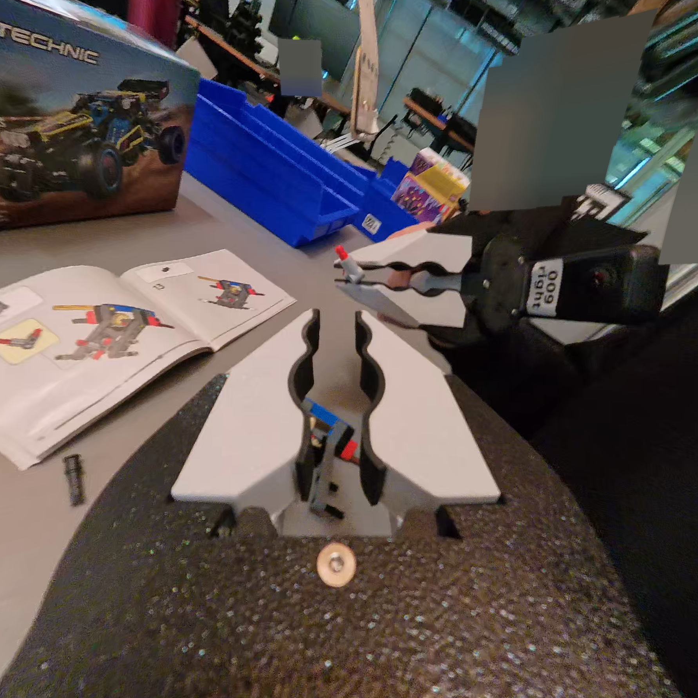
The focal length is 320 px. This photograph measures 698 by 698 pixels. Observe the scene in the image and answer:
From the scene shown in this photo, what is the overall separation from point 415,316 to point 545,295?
0.106 metres

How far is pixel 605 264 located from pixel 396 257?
122 mm

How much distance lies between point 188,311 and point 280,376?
0.694 ft

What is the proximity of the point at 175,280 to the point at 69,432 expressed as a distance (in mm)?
164

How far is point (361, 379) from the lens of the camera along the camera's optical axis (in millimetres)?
115

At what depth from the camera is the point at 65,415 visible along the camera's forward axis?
16.5 cm

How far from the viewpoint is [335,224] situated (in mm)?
503

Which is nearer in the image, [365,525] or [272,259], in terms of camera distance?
[365,525]

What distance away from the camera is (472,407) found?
0.283 ft

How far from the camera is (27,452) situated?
0.151 meters

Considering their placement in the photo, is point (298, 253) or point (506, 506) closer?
point (506, 506)

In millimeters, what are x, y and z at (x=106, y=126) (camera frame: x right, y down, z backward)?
(-196, -180, -248)

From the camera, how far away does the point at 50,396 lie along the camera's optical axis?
0.167 metres

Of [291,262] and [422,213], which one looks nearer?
[291,262]

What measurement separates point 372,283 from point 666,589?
0.231m

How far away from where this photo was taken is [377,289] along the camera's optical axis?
191 mm

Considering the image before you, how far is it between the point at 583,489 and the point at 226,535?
27.7cm

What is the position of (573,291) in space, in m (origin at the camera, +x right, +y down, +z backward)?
(0.148, -0.039, -0.213)

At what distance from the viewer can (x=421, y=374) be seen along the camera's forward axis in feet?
0.321

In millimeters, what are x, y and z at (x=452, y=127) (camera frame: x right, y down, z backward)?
(743, -1587, -2277)

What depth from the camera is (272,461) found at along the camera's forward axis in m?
0.069

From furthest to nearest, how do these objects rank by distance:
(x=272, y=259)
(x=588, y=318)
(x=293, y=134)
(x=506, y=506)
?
(x=293, y=134) → (x=272, y=259) → (x=588, y=318) → (x=506, y=506)

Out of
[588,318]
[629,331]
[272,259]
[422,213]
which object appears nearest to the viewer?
[588,318]
